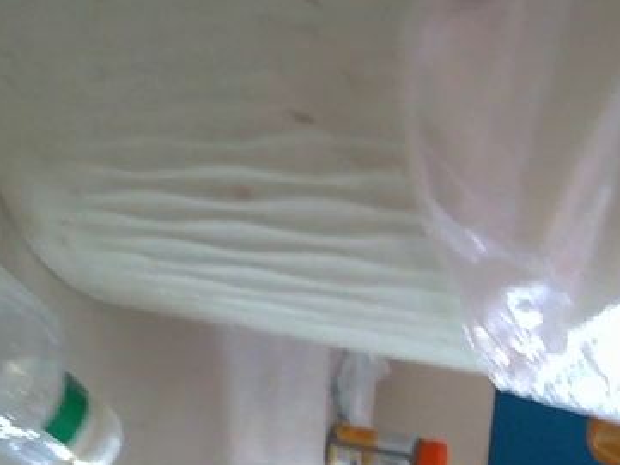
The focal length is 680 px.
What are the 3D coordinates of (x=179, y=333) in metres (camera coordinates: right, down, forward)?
(-0.080, 0.062, 0.412)

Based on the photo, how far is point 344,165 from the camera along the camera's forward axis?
0.202 metres

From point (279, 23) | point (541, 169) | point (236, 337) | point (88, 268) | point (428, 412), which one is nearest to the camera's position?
point (541, 169)

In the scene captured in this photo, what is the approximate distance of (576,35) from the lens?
5.86 inches

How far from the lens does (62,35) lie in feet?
0.815

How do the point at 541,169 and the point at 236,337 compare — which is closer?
the point at 541,169

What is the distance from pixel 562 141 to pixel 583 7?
0.093 ft

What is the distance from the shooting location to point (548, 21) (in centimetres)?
14.9

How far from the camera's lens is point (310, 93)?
0.202 m

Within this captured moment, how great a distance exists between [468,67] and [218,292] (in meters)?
0.143

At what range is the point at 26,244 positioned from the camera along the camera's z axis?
0.298 m

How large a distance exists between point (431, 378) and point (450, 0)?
0.704 metres

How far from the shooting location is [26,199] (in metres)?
0.278

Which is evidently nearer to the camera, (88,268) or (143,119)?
(143,119)

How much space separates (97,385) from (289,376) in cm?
23.8

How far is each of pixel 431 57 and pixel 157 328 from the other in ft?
0.886

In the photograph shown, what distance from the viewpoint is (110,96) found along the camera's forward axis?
0.239 meters

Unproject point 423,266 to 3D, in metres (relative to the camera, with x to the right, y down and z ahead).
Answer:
(0.034, 0.011, 0.205)

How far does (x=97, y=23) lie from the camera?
0.789 feet

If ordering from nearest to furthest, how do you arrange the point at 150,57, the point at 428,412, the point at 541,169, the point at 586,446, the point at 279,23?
the point at 541,169
the point at 279,23
the point at 150,57
the point at 586,446
the point at 428,412

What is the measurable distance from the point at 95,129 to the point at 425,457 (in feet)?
1.557

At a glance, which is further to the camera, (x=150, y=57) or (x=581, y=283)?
(x=150, y=57)

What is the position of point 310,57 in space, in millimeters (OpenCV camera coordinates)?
(0, -51, 201)
